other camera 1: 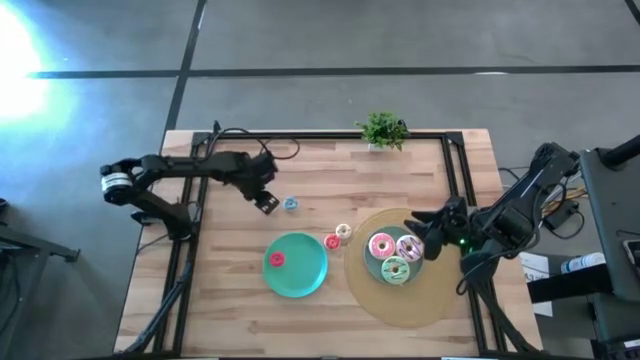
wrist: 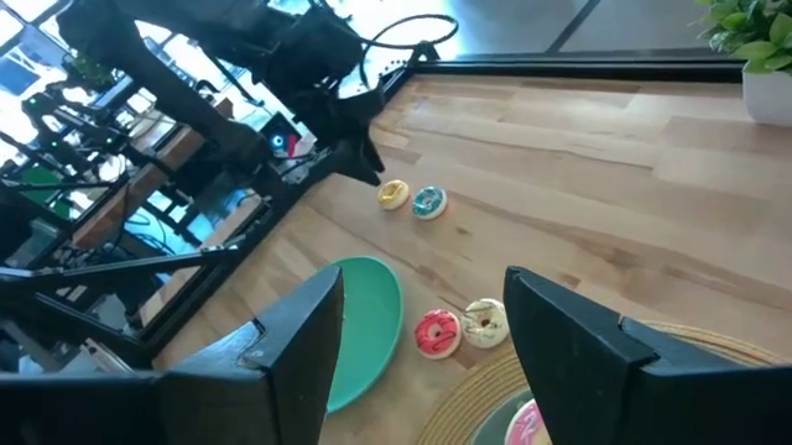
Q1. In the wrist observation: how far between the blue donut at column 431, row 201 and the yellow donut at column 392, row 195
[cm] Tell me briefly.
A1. The distance is about 7.3 cm.

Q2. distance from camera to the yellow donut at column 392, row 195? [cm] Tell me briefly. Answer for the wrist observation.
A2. Its depth is about 58.5 cm.

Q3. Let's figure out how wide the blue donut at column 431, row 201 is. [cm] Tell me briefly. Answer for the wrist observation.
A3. 4.8 cm, roughly.

